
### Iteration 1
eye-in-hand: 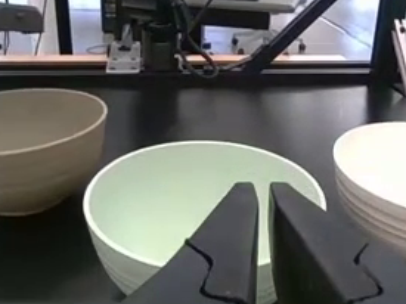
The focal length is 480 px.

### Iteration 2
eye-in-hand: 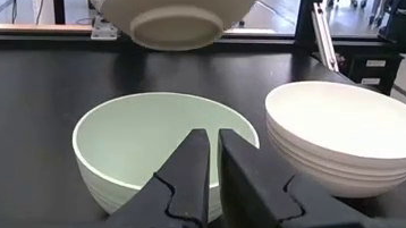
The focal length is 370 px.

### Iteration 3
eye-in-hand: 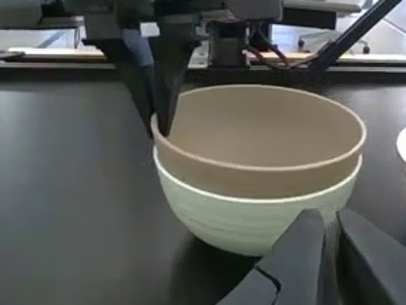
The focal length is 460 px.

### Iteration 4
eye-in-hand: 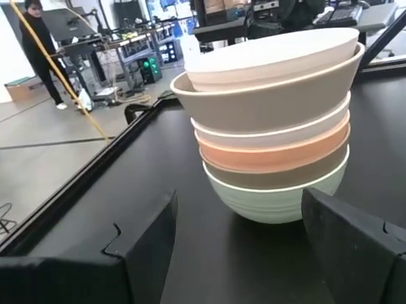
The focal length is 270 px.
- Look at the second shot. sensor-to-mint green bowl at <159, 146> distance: 36.5 centimetres
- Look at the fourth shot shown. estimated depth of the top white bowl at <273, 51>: 27.5 centimetres
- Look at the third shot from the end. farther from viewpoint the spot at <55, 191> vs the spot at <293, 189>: the spot at <55, 191>
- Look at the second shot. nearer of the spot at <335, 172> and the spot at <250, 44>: the spot at <335, 172>
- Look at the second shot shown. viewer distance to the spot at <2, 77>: 55.4 centimetres
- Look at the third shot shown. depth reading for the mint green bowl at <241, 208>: 28.2 centimetres
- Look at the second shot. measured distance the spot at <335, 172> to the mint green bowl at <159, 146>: 16.1 centimetres
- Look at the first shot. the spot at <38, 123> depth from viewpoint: 45.7 centimetres
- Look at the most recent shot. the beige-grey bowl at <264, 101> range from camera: 18.9 centimetres
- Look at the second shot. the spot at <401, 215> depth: 35.7 centimetres
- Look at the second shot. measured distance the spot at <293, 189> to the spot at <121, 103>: 29.2 centimetres
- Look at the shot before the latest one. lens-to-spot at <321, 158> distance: 36.2 centimetres
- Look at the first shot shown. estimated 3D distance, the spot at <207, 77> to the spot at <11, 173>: 43.6 centimetres
